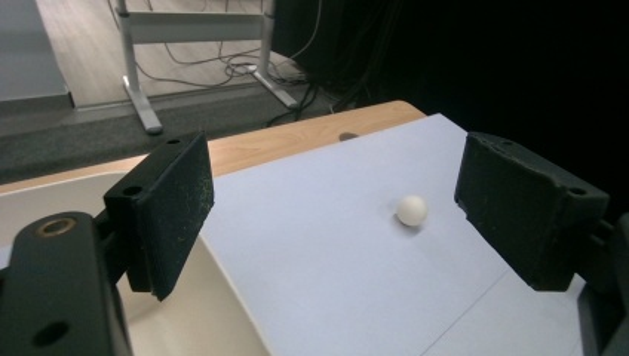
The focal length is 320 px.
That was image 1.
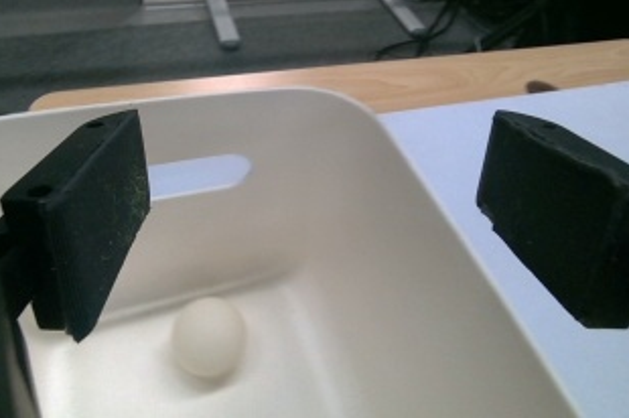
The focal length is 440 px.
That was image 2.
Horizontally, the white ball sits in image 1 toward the right.
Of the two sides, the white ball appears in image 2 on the left.
